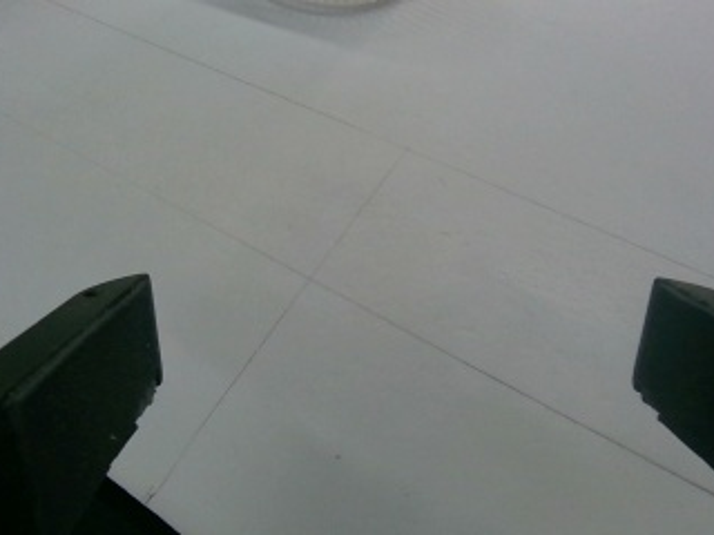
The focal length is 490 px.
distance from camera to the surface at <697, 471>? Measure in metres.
0.179m.
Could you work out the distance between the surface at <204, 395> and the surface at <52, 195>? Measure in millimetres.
140mm.
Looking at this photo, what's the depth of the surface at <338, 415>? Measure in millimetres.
190mm.
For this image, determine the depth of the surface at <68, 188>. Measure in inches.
9.8in.
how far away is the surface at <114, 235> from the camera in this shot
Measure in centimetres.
23.3cm.
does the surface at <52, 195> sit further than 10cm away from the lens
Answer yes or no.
Yes.
